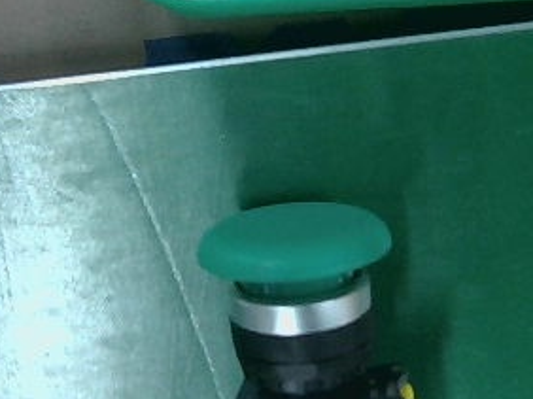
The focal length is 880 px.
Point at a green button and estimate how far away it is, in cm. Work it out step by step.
Location: (278, 246)
Edges: (198, 254), (389, 242)
Size in pixels = √((389 − 198)² + (254 − 242)²) = 191 px
Physical size ≈ 3.9 cm
Distance from the camera = focal length × physical size ÷ size in pixels = 880 × 3.9 ÷ 191 = 18.0 cm
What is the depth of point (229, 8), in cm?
23.0
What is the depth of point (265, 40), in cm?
25.4
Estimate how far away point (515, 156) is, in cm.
19.0
